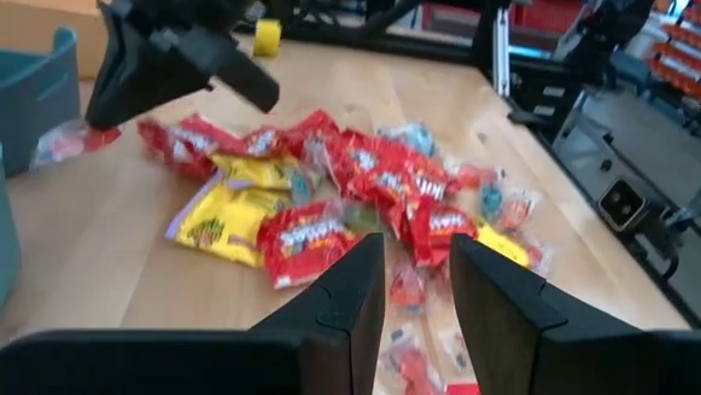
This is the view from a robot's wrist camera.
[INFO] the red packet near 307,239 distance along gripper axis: 7 inches
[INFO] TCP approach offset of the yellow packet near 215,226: 6 inches
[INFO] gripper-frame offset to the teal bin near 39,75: left: 11 inches, then up: 1 inch, then forward: 8 inches
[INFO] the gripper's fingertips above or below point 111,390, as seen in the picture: above
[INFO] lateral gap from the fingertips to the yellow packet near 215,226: left: 6 inches
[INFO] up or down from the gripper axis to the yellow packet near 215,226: down
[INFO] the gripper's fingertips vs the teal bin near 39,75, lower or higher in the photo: lower
